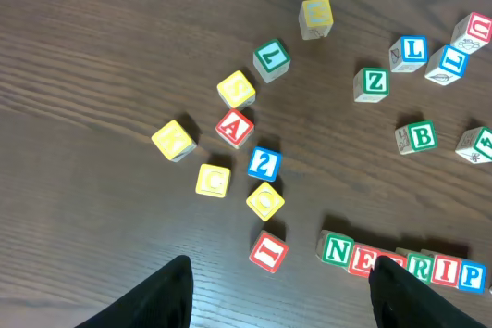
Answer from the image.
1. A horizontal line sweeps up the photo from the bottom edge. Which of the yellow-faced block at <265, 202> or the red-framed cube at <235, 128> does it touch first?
the yellow-faced block
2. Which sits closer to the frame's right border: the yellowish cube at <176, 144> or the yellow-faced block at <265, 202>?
the yellow-faced block
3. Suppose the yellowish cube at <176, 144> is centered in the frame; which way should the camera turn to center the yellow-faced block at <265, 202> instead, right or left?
right
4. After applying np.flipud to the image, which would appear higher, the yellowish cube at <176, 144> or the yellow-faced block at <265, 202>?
the yellow-faced block
